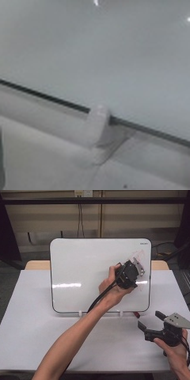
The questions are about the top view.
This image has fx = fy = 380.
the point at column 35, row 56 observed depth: 248 mm
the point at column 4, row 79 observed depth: 260 mm
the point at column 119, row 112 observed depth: 213 mm
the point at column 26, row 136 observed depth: 255 mm
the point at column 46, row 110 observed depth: 274 mm
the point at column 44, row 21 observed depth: 247 mm
